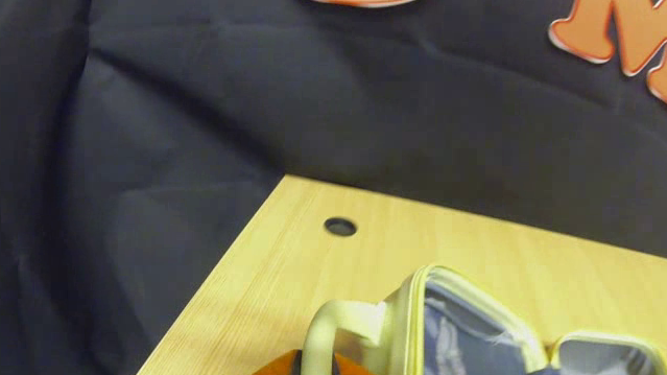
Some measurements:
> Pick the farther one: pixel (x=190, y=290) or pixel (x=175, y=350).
pixel (x=190, y=290)
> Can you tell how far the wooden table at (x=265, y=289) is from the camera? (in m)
approx. 0.393 m
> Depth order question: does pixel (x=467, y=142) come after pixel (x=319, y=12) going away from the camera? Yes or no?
yes
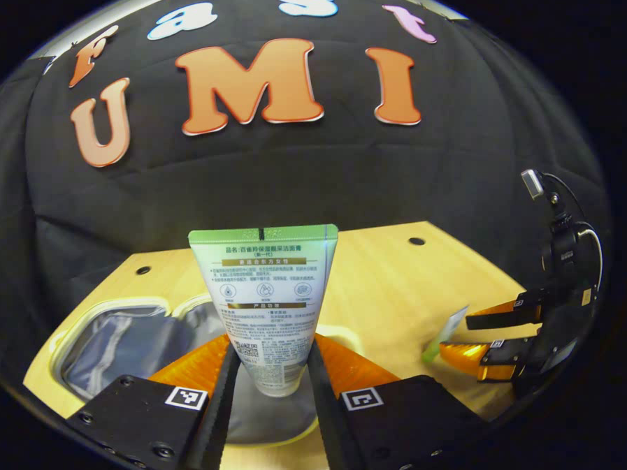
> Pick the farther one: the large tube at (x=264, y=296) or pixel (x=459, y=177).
pixel (x=459, y=177)
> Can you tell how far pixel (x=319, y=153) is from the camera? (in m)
approx. 0.590 m
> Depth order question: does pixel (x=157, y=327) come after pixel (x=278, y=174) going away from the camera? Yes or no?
no
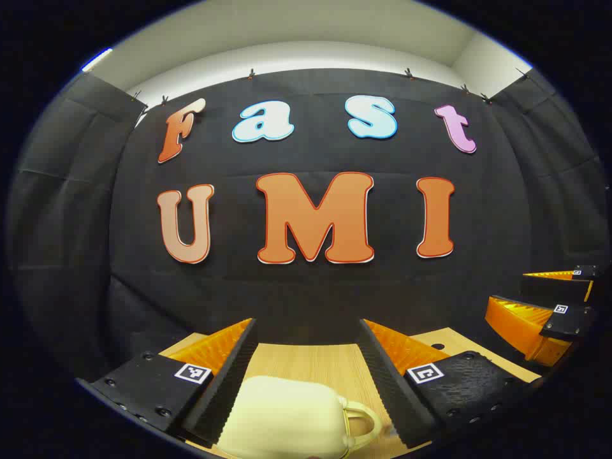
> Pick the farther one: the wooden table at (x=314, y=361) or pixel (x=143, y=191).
pixel (x=143, y=191)
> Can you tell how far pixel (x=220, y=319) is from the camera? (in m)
approx. 0.673 m
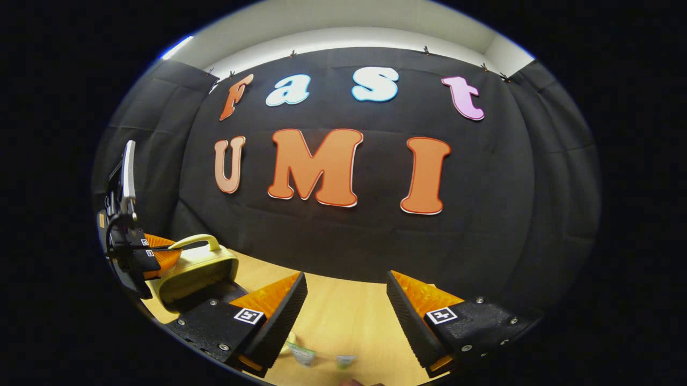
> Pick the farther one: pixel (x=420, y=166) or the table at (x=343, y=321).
pixel (x=420, y=166)
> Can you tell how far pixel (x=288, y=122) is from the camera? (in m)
approx. 0.628 m
